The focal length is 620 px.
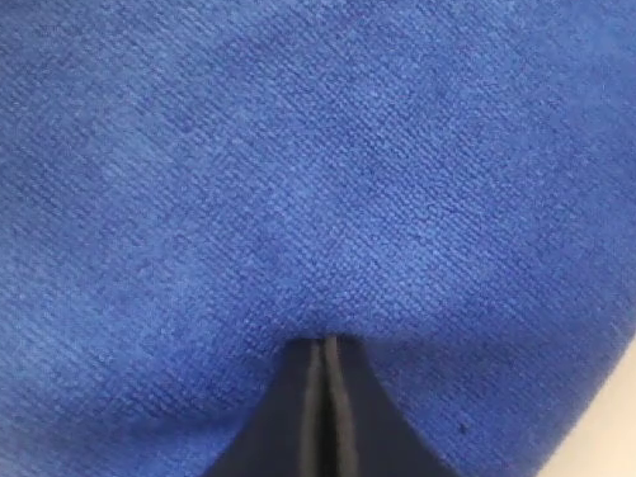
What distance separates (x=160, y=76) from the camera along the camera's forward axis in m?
0.113

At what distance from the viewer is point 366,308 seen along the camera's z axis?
0.118 metres

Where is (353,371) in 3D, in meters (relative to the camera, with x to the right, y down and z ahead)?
(0.006, 0.021, 0.101)

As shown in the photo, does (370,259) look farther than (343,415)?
Yes

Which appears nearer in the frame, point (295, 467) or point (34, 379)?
point (295, 467)

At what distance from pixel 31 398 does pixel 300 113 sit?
0.068m

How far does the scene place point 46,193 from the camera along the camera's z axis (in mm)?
110

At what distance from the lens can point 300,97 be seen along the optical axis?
118 mm

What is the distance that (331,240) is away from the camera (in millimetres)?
117

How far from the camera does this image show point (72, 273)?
10.9 cm

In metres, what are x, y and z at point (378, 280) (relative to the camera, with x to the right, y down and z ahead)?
(0.012, 0.008, 0.118)

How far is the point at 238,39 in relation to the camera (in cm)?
11.6

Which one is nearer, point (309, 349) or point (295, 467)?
point (295, 467)

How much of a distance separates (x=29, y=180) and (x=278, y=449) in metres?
0.065

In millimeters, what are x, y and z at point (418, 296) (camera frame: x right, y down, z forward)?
(19, 11, 119)

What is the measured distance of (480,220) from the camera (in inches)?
4.80

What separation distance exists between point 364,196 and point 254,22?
39 millimetres

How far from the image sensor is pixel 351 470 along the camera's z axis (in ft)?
0.246

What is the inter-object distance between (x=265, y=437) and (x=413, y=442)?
0.063 ft

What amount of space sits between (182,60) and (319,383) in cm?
6.3
